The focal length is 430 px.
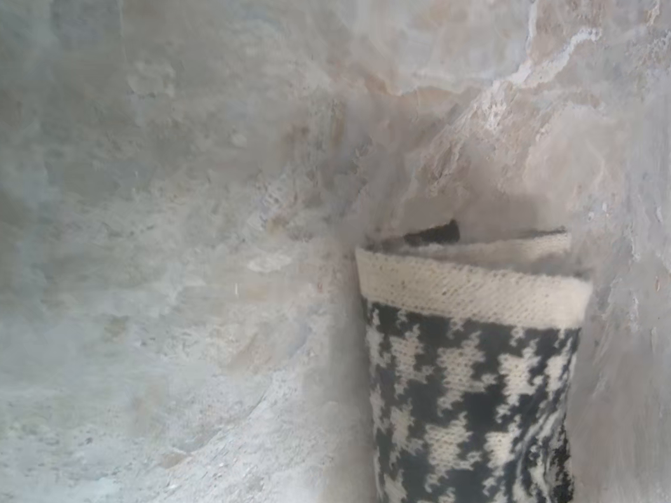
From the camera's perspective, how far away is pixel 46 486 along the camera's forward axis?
15.0cm

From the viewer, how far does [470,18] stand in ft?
0.70

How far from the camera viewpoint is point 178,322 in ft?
0.54

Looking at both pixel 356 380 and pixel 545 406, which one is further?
pixel 356 380

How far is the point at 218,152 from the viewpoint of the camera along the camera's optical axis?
0.17m

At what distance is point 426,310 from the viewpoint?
0.14m

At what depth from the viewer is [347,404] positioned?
190 millimetres

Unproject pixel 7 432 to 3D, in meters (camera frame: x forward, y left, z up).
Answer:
(0.147, 0.098, -0.053)

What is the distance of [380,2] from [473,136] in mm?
71

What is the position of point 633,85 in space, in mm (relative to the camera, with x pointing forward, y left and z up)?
(271, -206, 108)

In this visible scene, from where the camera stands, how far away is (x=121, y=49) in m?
0.16

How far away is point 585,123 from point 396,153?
0.468 ft

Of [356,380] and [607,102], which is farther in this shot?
[607,102]

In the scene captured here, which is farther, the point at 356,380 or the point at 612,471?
the point at 612,471

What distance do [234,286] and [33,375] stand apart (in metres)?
0.06

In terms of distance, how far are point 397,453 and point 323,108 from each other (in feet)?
0.44

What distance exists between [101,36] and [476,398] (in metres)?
0.17

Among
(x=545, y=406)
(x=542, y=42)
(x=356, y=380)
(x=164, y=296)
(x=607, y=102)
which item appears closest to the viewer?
(x=545, y=406)

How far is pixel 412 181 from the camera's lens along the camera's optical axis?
0.20 meters

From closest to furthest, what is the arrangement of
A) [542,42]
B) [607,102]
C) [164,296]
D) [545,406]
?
[545,406]
[164,296]
[542,42]
[607,102]

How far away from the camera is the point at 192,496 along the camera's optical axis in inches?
6.53

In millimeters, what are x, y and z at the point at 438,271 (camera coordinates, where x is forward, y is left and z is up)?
(140, -35, -7)

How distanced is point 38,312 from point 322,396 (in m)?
0.10
